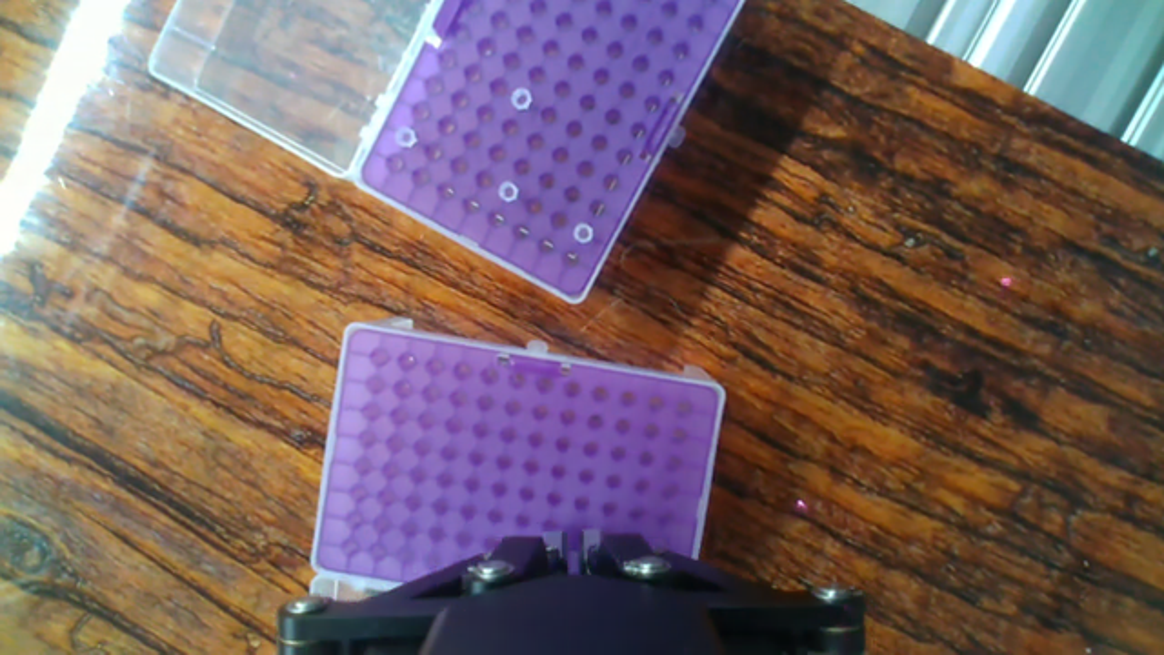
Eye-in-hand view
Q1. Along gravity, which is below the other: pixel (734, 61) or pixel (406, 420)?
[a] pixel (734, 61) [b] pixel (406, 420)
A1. a

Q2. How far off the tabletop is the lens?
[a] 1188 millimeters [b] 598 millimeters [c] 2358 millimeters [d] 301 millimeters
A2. d

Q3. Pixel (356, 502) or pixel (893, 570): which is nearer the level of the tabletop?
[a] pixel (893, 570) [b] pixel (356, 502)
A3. a

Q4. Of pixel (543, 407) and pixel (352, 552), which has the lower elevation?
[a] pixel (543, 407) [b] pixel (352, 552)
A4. a

